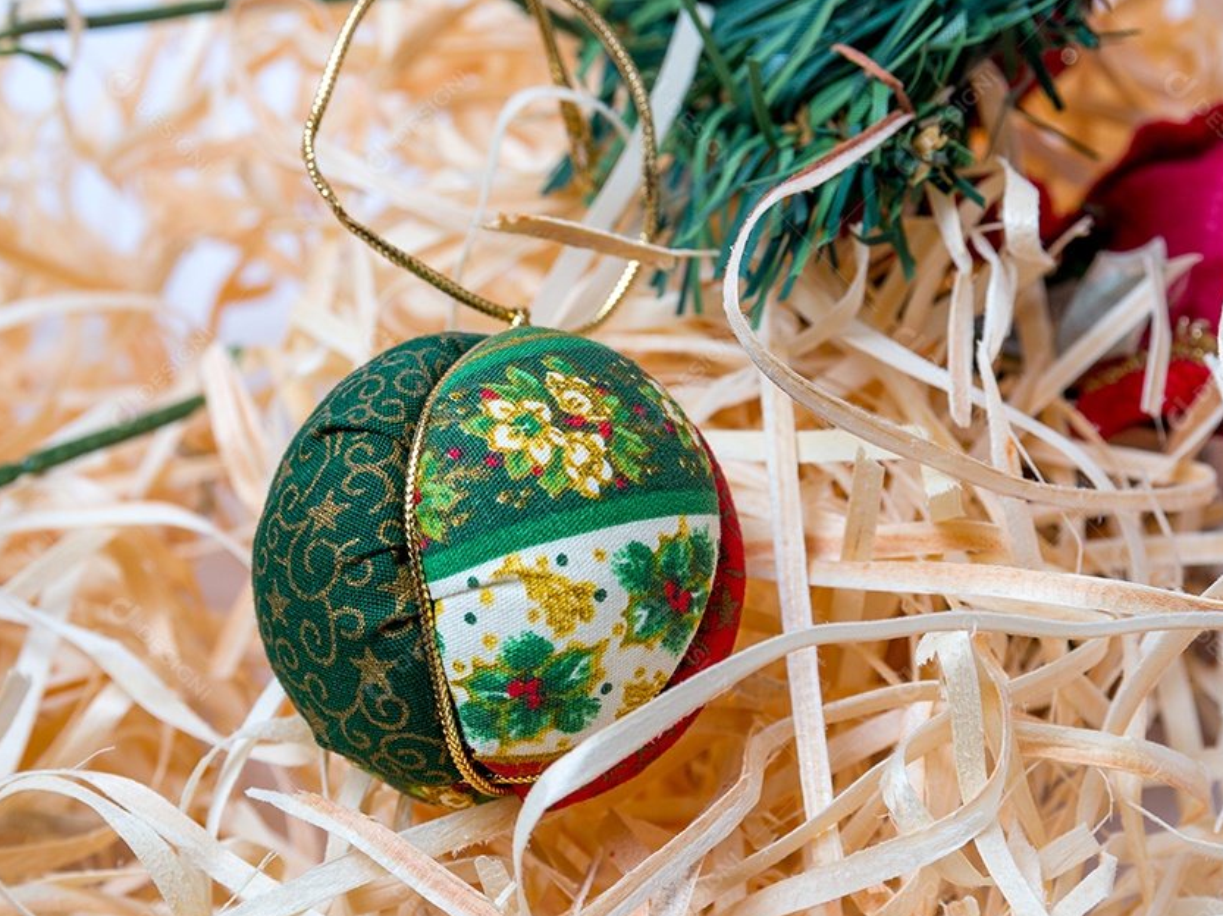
Can you tell me which is farther away, the surface at (391, 708) or the surface at (689, 69)? the surface at (689, 69)
How far from the camera would you say the christmas ornament ball at (492, 560) is? 265 millimetres
What's the distance to the surface at (617, 442) from the camera position? 273 millimetres
Depth reading at the surface at (115, 536)? 359 millimetres
dist the surface at (391, 708) to the christmas ornament ball at (492, 560)? 26 millimetres
Could you tell me how far apart the surface at (617, 442) and the surface at (689, 69) really are? 93 millimetres
